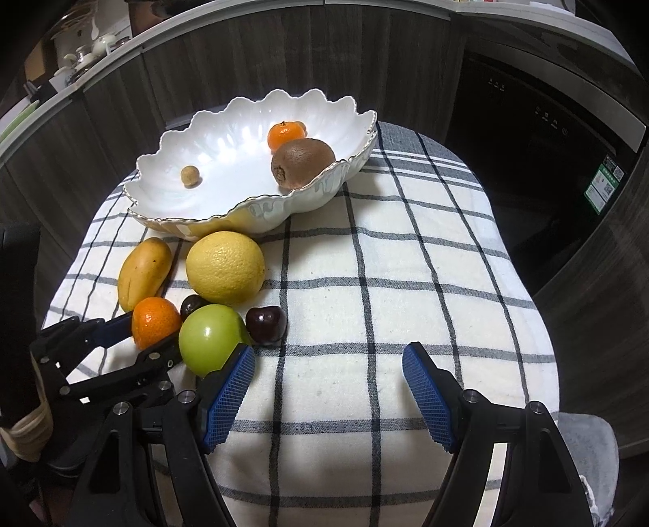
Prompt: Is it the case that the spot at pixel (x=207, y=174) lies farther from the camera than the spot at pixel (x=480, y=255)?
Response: Yes

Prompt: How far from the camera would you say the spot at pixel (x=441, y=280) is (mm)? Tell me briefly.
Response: 191 mm, roughly.

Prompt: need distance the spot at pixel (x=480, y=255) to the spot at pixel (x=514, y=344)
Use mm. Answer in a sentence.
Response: They're about 90 mm apart.

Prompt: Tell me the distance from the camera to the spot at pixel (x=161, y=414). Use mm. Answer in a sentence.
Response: It's roughly 66 mm from the lens.

